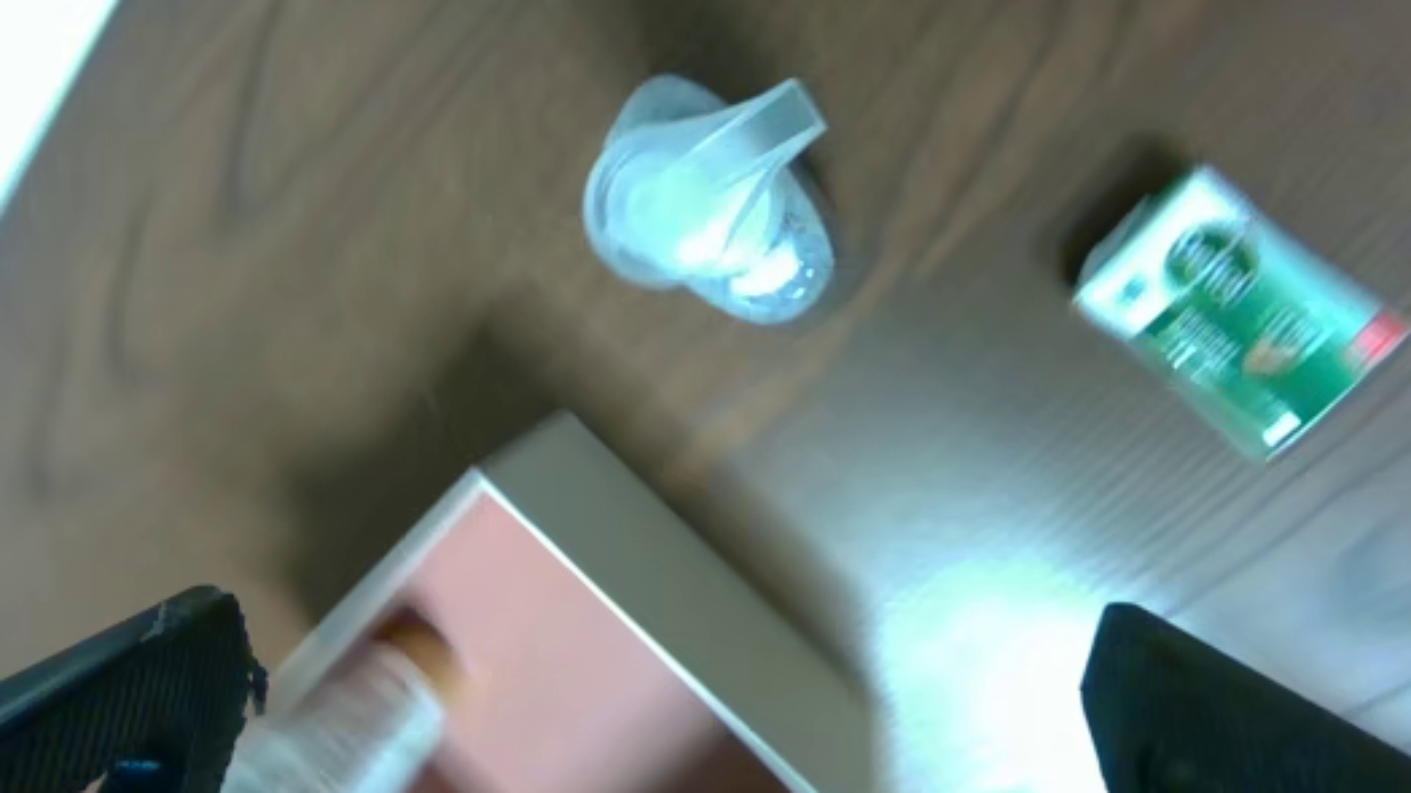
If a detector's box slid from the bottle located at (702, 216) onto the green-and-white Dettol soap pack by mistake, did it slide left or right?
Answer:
Right.
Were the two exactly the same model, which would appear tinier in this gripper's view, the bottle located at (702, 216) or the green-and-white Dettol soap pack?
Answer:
The green-and-white Dettol soap pack.
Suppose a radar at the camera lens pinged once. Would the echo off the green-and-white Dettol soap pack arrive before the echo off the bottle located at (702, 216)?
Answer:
No.
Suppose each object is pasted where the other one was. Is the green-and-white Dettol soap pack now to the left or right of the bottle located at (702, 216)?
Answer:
Left.
